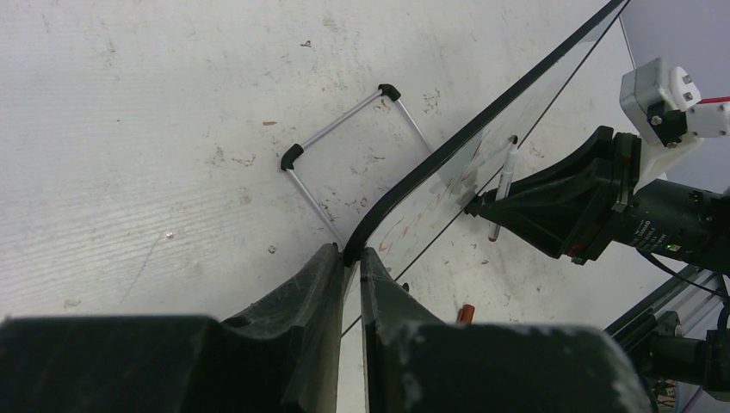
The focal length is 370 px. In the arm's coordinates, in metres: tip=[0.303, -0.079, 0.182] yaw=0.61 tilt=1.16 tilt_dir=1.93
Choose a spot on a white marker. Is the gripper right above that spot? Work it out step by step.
White marker: pixel (508, 168)
Spot straight below the gripper: (250, 269)
Error right in the image ~ 0.202 m
Error up in the image ~ 0.093 m
Image right, in the arm's axes = (cos(yaw), sin(yaw)) = (cos(0.61), sin(0.61)) = (0.820, 0.573)
Image up, in the arm's axes = (-sin(yaw), cos(yaw)) = (-0.573, 0.820)
Move = error right * image right + error up * image up = 0.202 * (0.820, 0.573) + 0.093 * (-0.573, 0.820) = (0.112, 0.192) m
New position = tip + move = (0.303, -0.079) + (0.112, 0.192) = (0.415, 0.113) m
Length of the move = sqrt(0.112**2 + 0.192**2) = 0.222 m
Lined up (within 0.02 m)? 0.222 >= 0.02, so no
